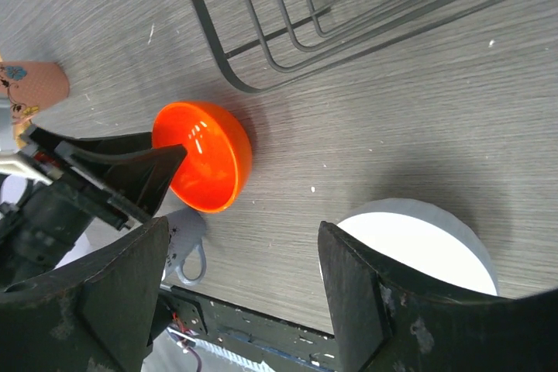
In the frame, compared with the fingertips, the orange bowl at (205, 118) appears higher.
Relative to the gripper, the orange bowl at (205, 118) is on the left.
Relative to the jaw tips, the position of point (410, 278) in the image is lower.
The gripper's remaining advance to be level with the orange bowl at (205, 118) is 5.9 in.
